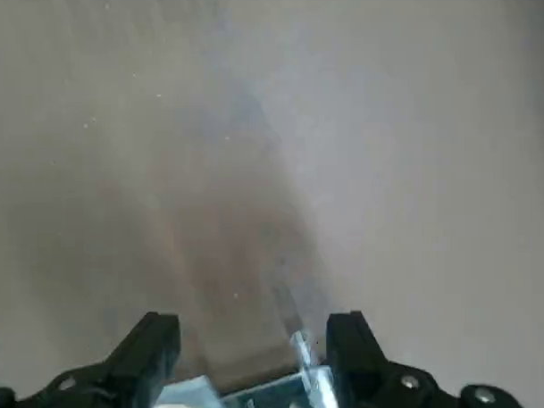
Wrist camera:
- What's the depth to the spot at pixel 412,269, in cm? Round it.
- Roughly 34cm.
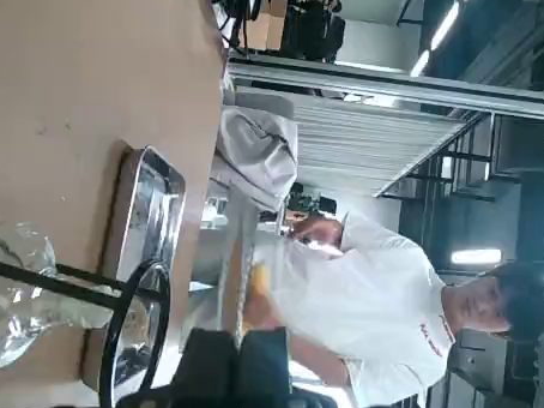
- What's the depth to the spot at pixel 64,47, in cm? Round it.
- Roughly 35cm.
